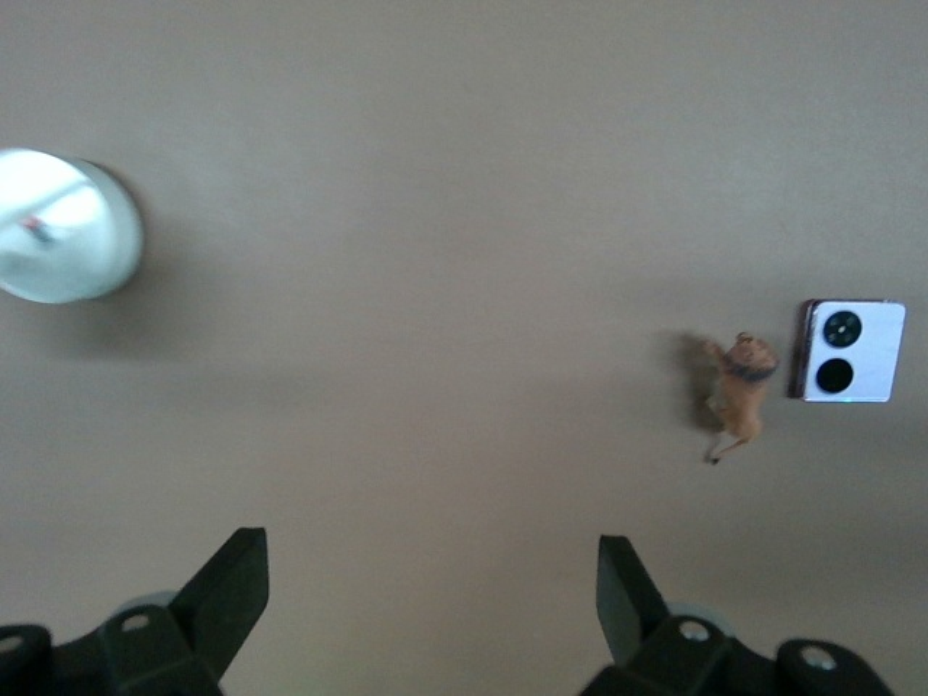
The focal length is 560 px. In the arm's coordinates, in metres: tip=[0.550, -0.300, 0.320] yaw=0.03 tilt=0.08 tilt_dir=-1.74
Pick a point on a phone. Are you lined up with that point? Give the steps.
Phone: pixel (848, 341)
Where the gripper would land: (462, 363)
Offset right in the picture ≈ 0.320 m
Offset up in the picture ≈ 0.017 m
Picture right, in the arm's axes = (cos(yaw), sin(yaw)) = (cos(0.03), sin(0.03)) = (1.000, 0.030)
Picture up, in the arm's axes = (-sin(yaw), cos(yaw)) = (-0.030, 1.000)
Move = offset right * picture right + offset up * picture up = 0.320 * (1.000, 0.030) + 0.017 * (-0.030, 1.000) = (0.319, 0.027) m
New position = tip + move = (0.550, -0.300) + (0.319, 0.027) = (0.869, -0.273) m
Distance to move = sqrt(0.319^2 + 0.027^2) = 0.320 m
Lined up (within 0.02 m)? 0.320 >= 0.02, so no
